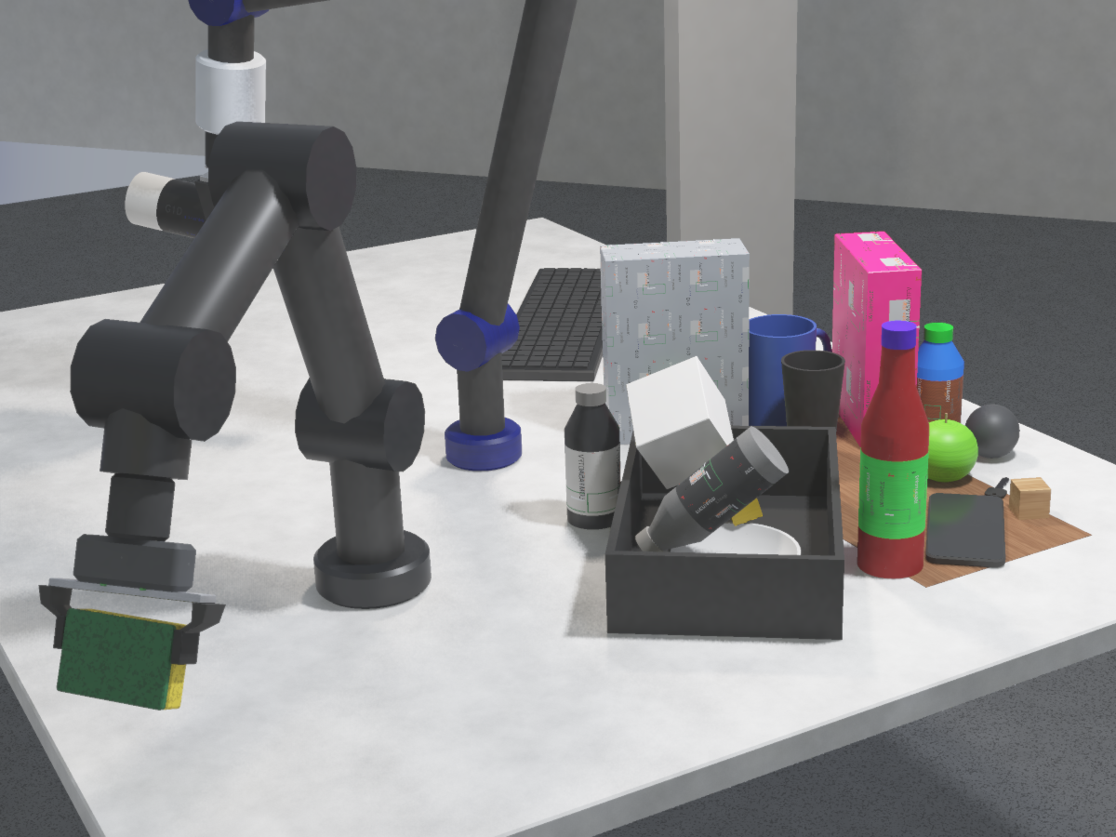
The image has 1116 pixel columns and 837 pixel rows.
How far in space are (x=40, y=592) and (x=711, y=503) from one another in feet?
1.903

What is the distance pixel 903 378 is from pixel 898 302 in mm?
294

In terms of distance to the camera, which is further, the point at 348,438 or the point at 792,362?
the point at 792,362

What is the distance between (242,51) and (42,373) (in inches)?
22.81

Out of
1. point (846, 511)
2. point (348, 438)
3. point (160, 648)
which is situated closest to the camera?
point (160, 648)

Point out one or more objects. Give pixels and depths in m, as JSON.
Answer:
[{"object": "bottle", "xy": [591, 459], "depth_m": 1.667}]

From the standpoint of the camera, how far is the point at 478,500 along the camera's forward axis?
1768mm

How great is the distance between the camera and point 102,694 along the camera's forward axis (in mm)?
1232

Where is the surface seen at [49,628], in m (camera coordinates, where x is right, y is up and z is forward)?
(-0.451, -0.186, 1.541)

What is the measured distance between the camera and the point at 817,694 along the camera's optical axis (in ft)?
4.558

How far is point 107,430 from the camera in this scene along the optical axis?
4.061 feet

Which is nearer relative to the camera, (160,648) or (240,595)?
(160,648)

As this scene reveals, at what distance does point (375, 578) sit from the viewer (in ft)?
5.052

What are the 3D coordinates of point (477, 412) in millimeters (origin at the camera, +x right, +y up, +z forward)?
(-85, 6, 1831)

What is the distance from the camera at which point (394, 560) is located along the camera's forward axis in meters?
1.565

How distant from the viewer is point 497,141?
1.712 metres

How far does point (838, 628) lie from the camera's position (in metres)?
1.466

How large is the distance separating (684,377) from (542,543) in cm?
21.3
